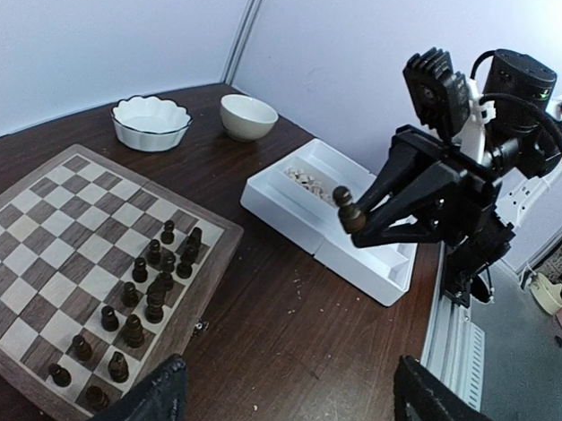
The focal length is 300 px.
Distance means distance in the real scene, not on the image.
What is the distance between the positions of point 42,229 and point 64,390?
0.565 feet

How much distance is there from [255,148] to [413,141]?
16.02 inches

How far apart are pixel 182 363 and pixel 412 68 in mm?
191

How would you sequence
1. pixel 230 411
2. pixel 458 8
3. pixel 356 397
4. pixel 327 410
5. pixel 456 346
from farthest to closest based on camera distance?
pixel 458 8 → pixel 456 346 → pixel 356 397 → pixel 327 410 → pixel 230 411

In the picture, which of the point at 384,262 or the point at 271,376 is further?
the point at 384,262

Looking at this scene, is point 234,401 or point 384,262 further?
point 384,262

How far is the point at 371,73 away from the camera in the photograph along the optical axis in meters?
0.661

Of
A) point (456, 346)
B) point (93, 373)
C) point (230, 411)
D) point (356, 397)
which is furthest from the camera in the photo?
point (456, 346)

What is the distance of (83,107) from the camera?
498mm

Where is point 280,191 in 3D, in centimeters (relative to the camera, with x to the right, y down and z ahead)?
(-0.1, -3.2, 49.6)

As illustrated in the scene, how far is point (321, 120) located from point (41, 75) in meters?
0.661

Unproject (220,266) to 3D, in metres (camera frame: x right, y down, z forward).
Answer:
(-0.065, 0.061, 0.320)

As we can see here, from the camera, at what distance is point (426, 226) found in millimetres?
214

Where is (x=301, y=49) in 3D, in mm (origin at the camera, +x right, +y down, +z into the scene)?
(52, -427, 724)

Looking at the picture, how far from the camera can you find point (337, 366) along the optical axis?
0.986 feet

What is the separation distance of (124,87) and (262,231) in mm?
457

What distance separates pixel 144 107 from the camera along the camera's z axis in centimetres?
50.2

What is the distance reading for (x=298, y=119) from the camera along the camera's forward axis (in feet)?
2.660

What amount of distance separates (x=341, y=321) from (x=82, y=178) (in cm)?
37.4

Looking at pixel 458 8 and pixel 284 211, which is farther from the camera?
pixel 458 8

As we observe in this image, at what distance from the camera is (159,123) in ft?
1.691

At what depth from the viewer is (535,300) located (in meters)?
0.581

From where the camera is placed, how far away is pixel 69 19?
0.357 meters
